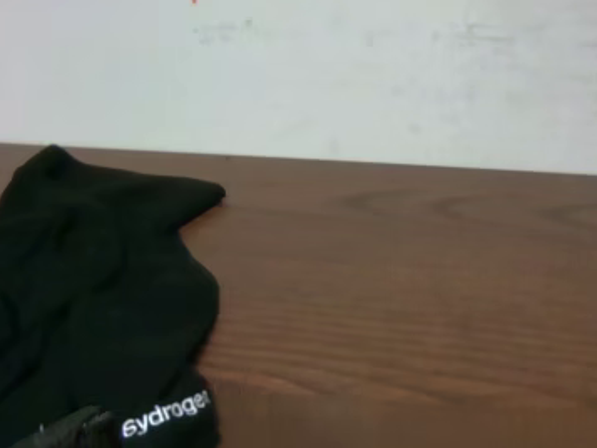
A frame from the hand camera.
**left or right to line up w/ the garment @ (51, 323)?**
left

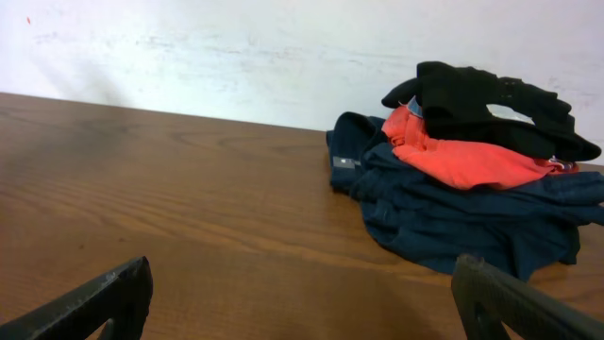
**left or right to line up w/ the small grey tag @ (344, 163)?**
right

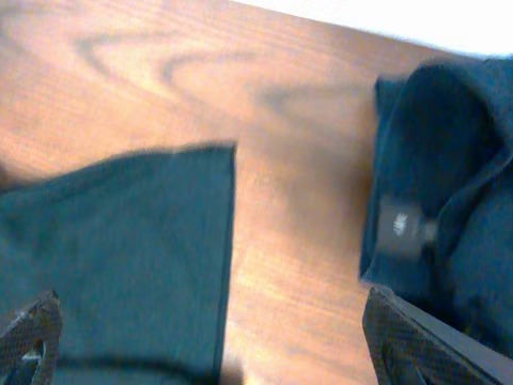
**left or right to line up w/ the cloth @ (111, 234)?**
left

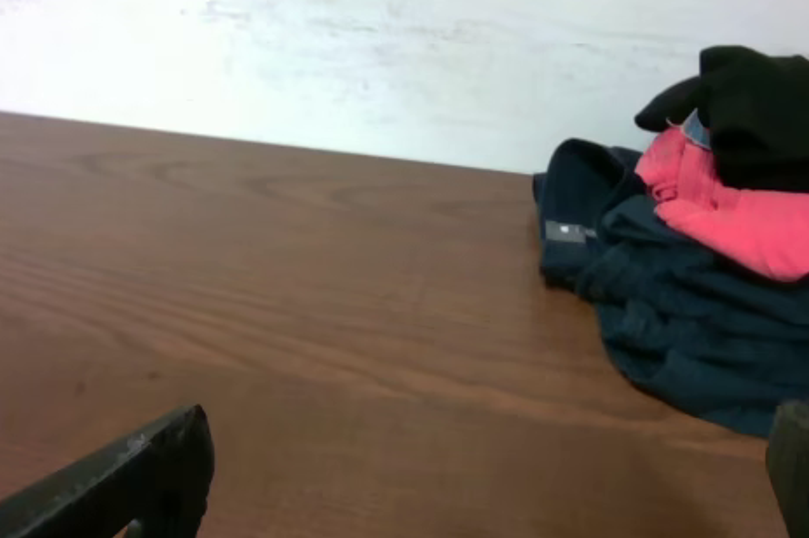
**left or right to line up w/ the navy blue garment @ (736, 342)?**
right

